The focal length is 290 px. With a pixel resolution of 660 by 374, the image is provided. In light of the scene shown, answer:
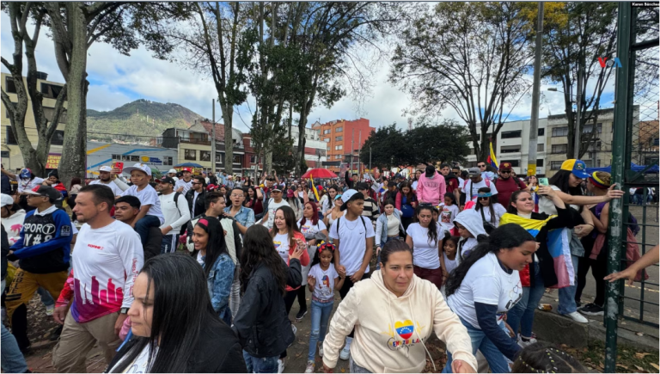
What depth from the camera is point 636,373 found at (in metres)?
3.03

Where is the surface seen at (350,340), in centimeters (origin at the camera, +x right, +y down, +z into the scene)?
(25, 191, 357)

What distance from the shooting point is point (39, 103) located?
11.3m

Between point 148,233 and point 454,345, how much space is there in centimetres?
375

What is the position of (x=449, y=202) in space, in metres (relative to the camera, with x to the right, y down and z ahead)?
(2.25, 0.29, 5.41)

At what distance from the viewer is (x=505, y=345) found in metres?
2.08

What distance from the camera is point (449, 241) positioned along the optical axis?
14.0 ft

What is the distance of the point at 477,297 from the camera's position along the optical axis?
2.17 meters

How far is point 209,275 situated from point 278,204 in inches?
122

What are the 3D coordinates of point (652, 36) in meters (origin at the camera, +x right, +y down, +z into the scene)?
(3.26, -1.52, 2.91)

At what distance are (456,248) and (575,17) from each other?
17.0m

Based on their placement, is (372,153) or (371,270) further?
(372,153)

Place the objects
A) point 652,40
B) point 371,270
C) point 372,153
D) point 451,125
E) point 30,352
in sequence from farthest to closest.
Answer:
point 372,153 → point 451,125 → point 371,270 → point 30,352 → point 652,40

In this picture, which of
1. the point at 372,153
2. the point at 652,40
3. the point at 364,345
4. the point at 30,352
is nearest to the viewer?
the point at 364,345

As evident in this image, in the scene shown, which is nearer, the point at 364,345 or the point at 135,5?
the point at 364,345

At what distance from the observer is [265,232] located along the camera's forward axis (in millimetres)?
2643

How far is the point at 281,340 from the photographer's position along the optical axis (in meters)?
2.55

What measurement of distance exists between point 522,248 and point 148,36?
1715 centimetres

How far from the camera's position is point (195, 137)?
163 ft

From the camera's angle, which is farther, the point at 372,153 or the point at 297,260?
the point at 372,153

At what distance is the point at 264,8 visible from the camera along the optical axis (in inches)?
604

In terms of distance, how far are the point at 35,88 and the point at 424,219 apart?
16309mm

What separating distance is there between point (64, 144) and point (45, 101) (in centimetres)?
4039
